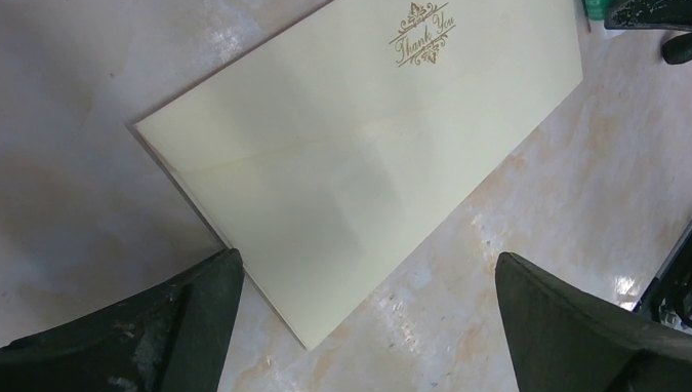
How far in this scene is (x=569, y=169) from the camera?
275 mm

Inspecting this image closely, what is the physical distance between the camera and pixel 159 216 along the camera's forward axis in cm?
13.7

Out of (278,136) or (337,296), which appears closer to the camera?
(278,136)

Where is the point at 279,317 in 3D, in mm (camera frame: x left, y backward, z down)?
(25, -170, 47)

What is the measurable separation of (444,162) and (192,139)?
11.4 cm

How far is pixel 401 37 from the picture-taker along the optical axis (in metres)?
0.17

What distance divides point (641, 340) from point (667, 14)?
8.59 inches

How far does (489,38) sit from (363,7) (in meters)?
0.07

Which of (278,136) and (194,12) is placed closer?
(194,12)

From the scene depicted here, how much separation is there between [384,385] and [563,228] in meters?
0.16

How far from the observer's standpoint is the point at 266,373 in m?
0.17

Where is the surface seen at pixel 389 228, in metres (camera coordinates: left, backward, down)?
(-0.019, -0.193, 0.014)

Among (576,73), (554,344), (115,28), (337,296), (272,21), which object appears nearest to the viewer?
(554,344)

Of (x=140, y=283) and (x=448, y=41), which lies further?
(x=448, y=41)

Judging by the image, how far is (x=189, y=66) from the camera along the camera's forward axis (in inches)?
5.26

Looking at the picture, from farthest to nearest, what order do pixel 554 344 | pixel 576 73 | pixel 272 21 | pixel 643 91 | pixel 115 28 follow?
1. pixel 643 91
2. pixel 576 73
3. pixel 272 21
4. pixel 115 28
5. pixel 554 344

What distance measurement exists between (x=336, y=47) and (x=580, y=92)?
0.590 ft

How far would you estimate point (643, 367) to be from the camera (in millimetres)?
66

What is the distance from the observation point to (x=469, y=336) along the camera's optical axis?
0.817 ft

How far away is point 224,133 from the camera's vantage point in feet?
0.47

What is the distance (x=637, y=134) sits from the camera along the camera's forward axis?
1.063 feet

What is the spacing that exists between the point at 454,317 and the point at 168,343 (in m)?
0.17

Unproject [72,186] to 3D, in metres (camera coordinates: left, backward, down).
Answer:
(0.074, -0.123, -0.003)
